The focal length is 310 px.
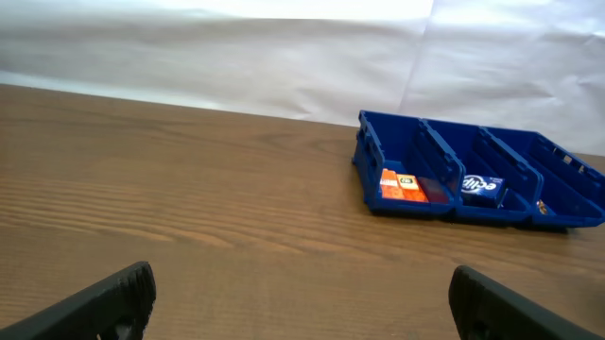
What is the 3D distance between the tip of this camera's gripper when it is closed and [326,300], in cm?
20.4

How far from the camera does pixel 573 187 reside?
407 mm

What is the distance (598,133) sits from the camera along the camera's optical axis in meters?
0.615

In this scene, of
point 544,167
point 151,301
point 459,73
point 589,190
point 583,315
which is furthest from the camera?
point 459,73

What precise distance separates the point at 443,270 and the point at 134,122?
0.514 metres

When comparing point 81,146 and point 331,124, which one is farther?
point 331,124

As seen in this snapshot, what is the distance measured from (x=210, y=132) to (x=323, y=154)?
198mm

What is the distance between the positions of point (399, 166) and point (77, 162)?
1.538ft

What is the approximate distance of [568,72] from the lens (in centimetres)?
54.7

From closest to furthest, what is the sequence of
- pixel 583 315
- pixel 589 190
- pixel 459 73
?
pixel 583 315, pixel 589 190, pixel 459 73

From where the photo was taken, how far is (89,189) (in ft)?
1.205

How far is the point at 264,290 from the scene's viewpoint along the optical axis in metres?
0.283

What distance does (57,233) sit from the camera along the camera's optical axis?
12.01 inches

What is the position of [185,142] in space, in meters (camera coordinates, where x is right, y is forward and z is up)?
(-0.176, 0.489, 0.046)

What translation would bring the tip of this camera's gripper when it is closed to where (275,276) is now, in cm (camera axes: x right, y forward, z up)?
(-2.0, 20.0, -6.6)

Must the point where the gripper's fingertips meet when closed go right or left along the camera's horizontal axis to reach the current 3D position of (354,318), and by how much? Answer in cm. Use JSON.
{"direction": "right", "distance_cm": 5.1}

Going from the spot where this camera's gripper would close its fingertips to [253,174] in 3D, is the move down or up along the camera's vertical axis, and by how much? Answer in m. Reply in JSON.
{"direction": "up", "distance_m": 0.031}

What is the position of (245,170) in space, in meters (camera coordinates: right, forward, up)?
(-0.073, 0.444, 0.001)

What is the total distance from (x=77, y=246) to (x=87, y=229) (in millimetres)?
25

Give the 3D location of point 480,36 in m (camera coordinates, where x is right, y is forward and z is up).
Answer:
(0.313, 0.514, 0.228)

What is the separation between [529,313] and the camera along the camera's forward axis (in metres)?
0.065

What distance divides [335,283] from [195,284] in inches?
5.18

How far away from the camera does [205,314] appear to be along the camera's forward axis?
0.838ft

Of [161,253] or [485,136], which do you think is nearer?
[161,253]

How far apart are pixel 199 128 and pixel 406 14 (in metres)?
0.395

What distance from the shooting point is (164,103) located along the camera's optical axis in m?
0.594

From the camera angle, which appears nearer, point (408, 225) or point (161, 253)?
point (161, 253)
